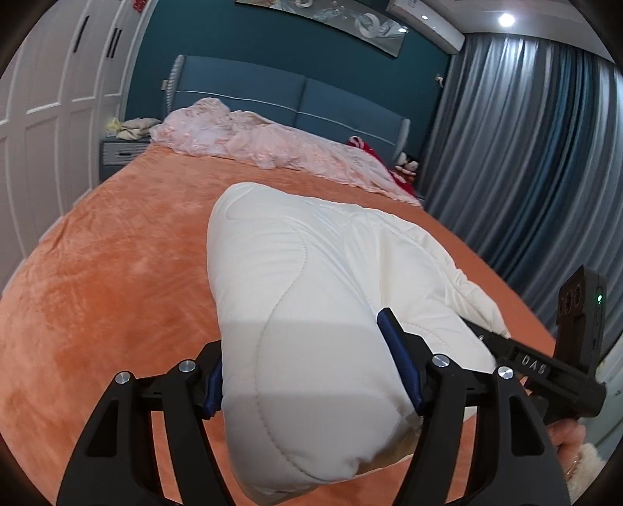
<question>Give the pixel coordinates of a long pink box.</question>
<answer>Not in the image</answer>
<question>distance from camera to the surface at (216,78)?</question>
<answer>1.206 m</answer>
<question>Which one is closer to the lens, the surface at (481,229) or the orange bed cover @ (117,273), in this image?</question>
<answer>The orange bed cover @ (117,273)</answer>
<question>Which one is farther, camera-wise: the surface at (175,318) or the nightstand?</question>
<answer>The nightstand</answer>
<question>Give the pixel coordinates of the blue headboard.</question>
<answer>(296,93)</answer>
